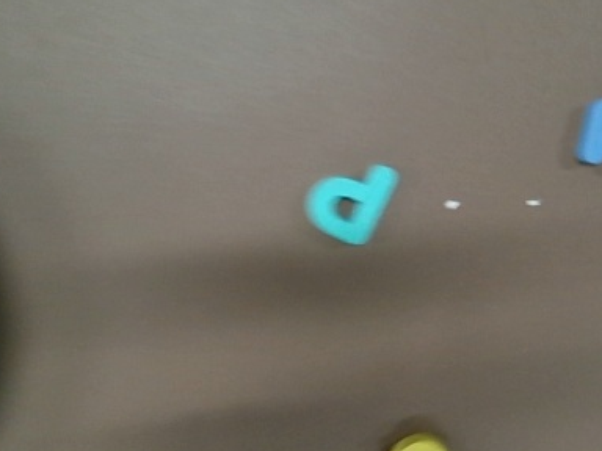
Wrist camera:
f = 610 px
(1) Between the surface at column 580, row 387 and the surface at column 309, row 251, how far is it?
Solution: around 0.129 m
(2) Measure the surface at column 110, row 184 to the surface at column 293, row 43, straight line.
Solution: around 0.083 m
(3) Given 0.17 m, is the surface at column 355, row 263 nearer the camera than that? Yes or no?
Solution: no
